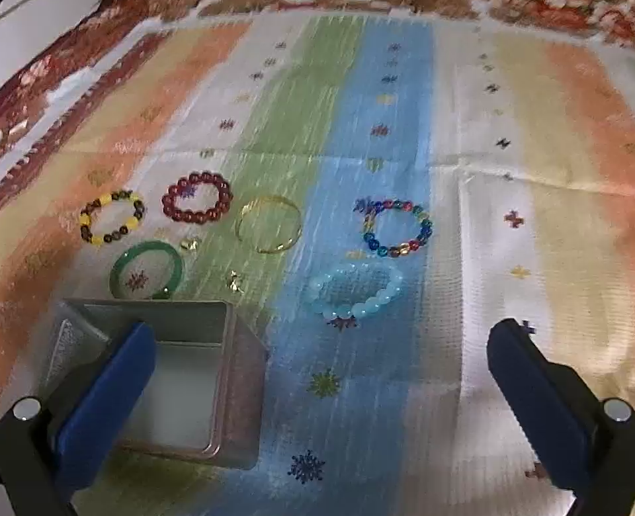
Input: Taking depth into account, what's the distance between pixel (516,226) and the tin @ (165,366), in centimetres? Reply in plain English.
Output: The distance of pixel (516,226) from the tin @ (165,366) is about 32.1 centimeters.
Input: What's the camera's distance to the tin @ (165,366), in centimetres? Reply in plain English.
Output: In camera coordinates, the tin @ (165,366) has a depth of 28.8 centimeters.
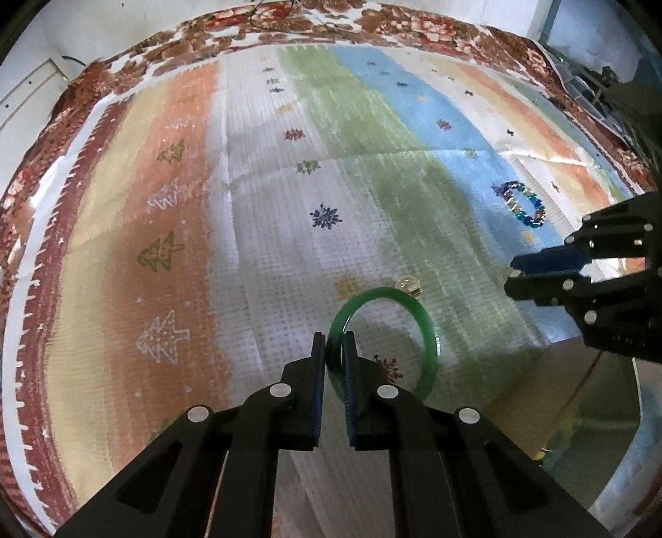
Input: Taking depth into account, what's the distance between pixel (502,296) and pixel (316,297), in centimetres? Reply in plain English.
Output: The distance of pixel (502,296) from pixel (316,297) is about 14.7 centimeters.
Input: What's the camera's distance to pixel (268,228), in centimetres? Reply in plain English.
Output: In camera coordinates, pixel (268,228) has a depth of 18.9 centimeters.
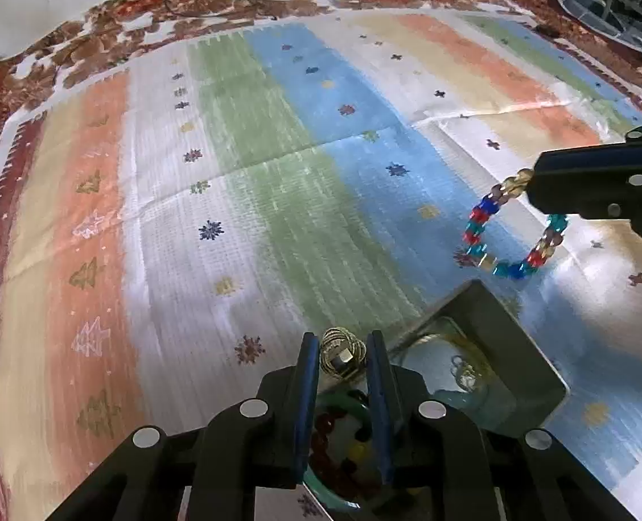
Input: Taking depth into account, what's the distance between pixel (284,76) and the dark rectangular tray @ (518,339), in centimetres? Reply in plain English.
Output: The distance of pixel (284,76) from the dark rectangular tray @ (518,339) is about 44.8 centimeters.
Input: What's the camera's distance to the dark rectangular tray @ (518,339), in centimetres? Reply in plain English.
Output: In camera coordinates, the dark rectangular tray @ (518,339) has a depth of 17.2 centimeters.
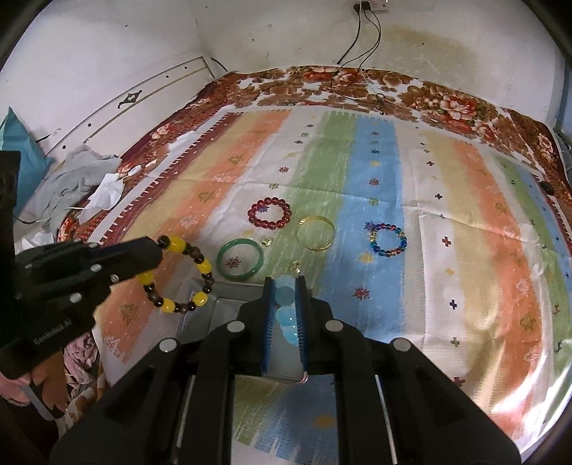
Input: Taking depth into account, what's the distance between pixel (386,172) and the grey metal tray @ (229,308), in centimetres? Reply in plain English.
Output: The distance of pixel (386,172) from the grey metal tray @ (229,308) is about 39.3 centimeters.
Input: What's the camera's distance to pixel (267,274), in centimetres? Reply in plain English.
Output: In camera coordinates, pixel (267,274) has a depth of 30.9 centimeters.
